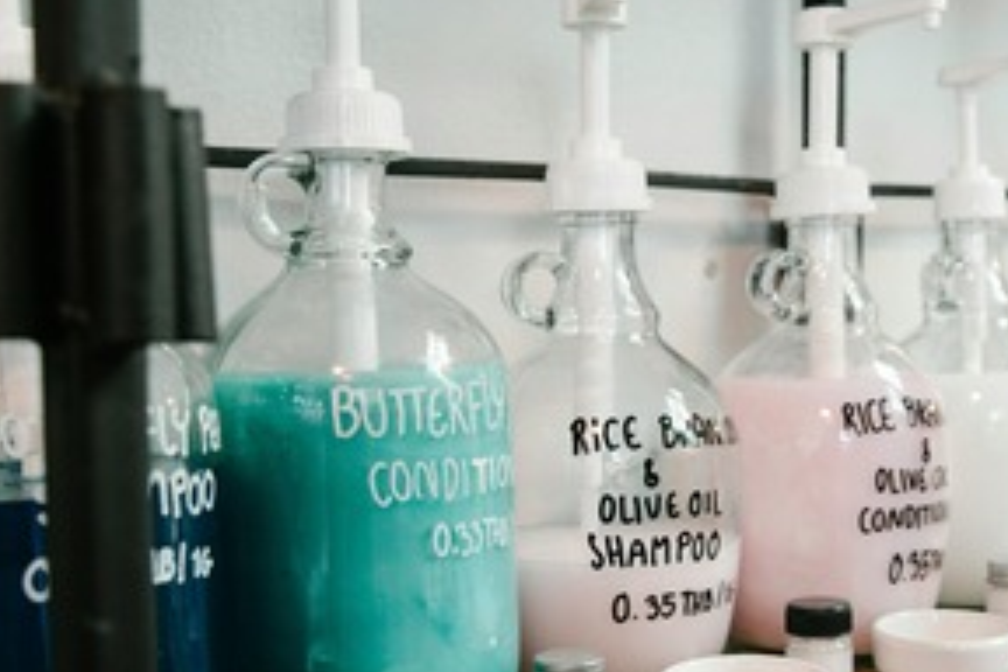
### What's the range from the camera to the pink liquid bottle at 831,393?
101.8 cm

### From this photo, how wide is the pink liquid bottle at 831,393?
11.0 cm

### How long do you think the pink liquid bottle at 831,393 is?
33.5 cm

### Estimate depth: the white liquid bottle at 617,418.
95.3 cm

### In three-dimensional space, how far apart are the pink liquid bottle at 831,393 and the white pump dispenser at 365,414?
28.9 cm

